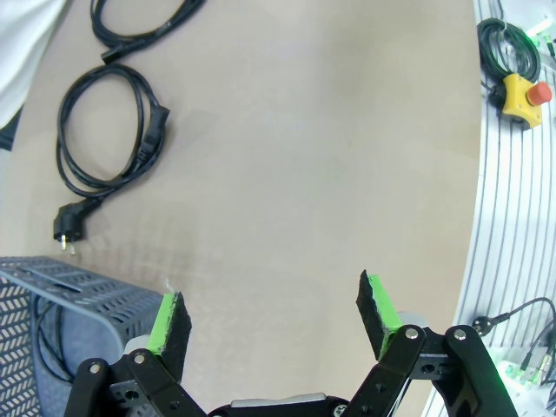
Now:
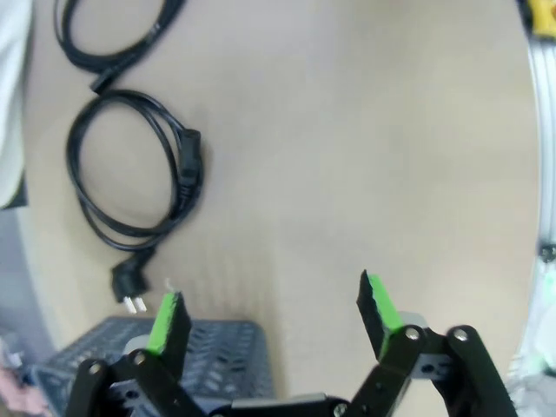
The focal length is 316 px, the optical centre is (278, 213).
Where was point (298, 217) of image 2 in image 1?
[228, 205]
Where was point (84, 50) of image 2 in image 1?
[106, 26]
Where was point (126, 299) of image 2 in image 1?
[61, 236]
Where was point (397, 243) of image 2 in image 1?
[312, 253]
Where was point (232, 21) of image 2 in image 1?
[226, 36]
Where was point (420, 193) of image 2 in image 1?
[343, 211]
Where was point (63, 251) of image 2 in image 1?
[27, 185]
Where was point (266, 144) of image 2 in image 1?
[220, 137]
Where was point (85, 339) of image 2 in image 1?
[14, 257]
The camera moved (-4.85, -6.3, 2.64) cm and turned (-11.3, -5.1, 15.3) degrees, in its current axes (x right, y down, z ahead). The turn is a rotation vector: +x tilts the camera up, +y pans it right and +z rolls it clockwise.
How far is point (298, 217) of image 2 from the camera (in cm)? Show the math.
Match in image 1: (228, 205)
Lens distortion: small
Without the rotation = (228, 205) rotated by (11.3, 5.1, -15.3) degrees = (247, 153)
Parallax in y = 153 - 217 = -64 px
Pixels from centre = 153 - 213 = -60 px
Depth = (focal length · move down - pixels from centre · move ahead) / parallax = (316 · (-6.3) - (-60) · 2.64) / (-64) = (-1990.8 - (-158.4)) / (-64) = -1832.4 / (-64) = 28.6 cm
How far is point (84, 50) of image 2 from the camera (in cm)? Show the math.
Match in image 1: (106, 26)
Lens distortion: too large to triangulate
Estimated depth ≈ 27.1 cm
